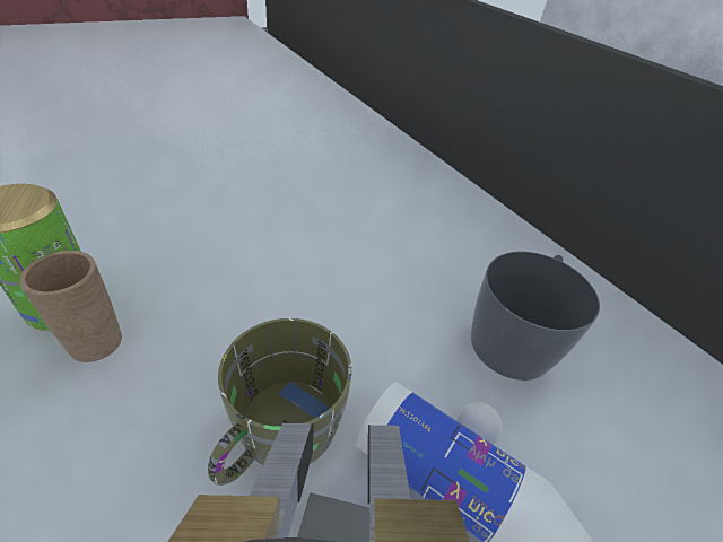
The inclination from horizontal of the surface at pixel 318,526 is 0°.
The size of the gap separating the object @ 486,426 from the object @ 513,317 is 51 millimetres.
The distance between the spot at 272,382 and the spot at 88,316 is 158 millimetres.
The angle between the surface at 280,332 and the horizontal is 88°.
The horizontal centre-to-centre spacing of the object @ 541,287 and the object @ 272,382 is 234 millimetres.
